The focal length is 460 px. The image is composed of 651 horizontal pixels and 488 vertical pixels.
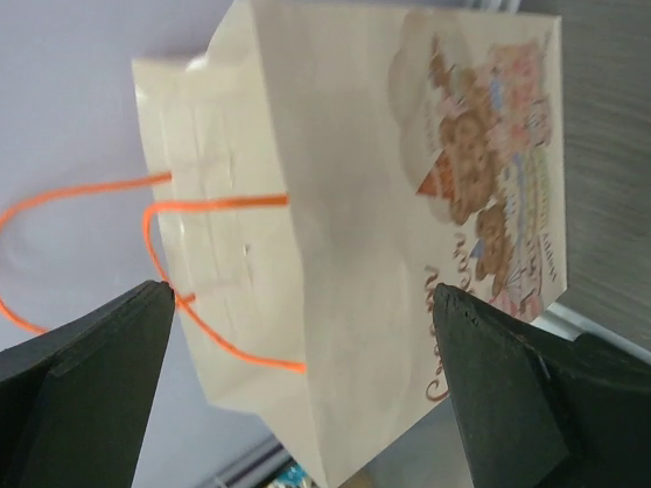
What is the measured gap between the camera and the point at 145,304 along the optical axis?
122 mm

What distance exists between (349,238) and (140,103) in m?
0.14

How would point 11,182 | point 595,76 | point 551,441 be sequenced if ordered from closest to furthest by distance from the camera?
point 551,441
point 11,182
point 595,76

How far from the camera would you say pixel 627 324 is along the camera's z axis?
1.149 ft

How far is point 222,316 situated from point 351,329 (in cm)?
10.9

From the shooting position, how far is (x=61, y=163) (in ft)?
0.75

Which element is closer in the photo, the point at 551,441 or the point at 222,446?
the point at 551,441

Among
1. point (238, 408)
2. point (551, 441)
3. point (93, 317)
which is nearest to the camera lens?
point (551, 441)

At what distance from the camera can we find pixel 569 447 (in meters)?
0.07

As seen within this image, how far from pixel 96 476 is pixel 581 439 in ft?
0.30

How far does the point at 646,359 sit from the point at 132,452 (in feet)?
1.22

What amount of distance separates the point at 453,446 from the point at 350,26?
455 millimetres

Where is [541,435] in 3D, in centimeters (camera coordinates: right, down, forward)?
(3.9, 3.4, 8.3)

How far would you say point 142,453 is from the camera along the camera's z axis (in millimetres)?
359

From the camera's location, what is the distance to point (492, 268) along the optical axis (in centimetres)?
29.0

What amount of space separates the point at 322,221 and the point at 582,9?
0.27 meters

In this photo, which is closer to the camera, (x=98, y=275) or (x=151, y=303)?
(x=151, y=303)

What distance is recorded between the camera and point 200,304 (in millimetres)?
279

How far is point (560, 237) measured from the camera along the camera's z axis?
36.1 cm

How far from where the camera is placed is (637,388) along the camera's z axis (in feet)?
0.20

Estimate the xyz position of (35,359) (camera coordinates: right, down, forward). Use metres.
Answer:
(-0.052, 0.021, 0.080)

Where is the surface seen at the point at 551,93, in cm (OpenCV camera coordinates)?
(16.2, -10.8, 32.9)

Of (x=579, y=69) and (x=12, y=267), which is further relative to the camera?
(x=579, y=69)
